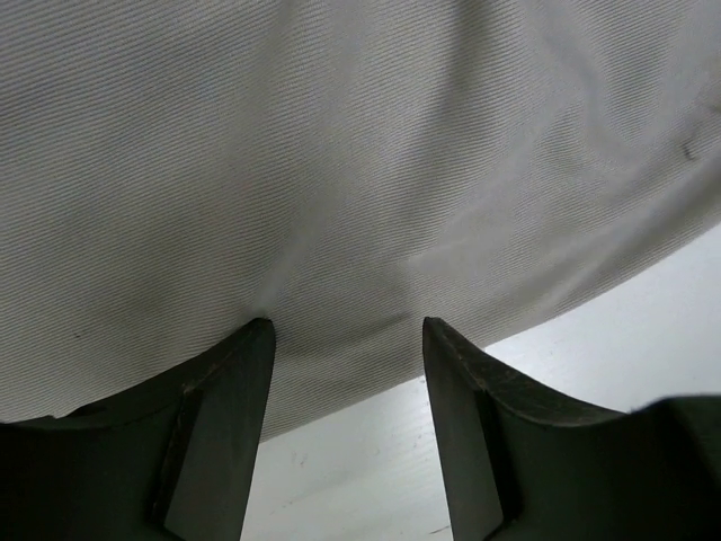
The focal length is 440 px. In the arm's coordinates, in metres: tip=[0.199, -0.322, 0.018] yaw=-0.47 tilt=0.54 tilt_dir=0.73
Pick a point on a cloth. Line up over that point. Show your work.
Cloth: pixel (339, 169)
Going straight down, the gripper lands at: (344, 319)
Gap right in the picture ≈ -0.001 m
Gap up in the picture ≈ 0.052 m
Picture right, in the arm's axes = (cos(yaw), sin(yaw)) = (cos(-0.47), sin(-0.47)) = (0.892, -0.453)
Picture up, in the arm's axes = (-sin(yaw), cos(yaw)) = (0.453, 0.892)
Move = gap right × picture right + gap up × picture up = -0.001 × (0.892, -0.453) + 0.052 × (0.453, 0.892) = (0.023, 0.047) m
Goal = tip + move = (0.199, -0.322) + (0.023, 0.047) = (0.222, -0.275) m
Length of the move = √(0.023² + 0.047²) = 0.052 m
Lined up before moving (within 0.02 m)? 0.052 ≥ 0.02, so no
